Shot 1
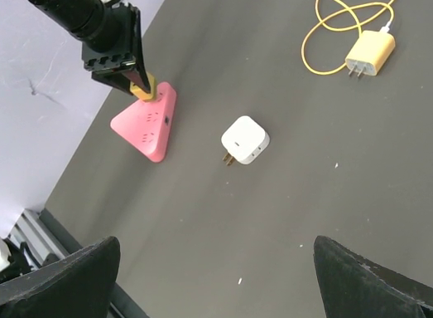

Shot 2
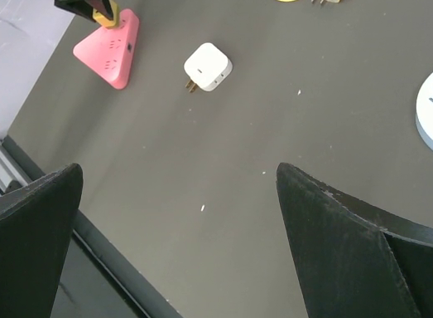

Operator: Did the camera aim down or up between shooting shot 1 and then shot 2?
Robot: down
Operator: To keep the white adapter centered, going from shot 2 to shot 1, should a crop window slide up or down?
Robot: down
